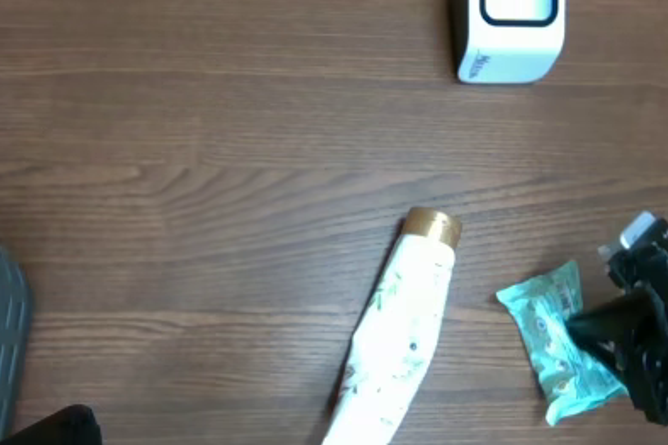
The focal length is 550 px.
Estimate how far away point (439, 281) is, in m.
0.44
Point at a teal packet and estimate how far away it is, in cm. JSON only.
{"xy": [543, 299], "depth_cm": 48.5}
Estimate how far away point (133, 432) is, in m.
0.43
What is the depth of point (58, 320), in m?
0.43
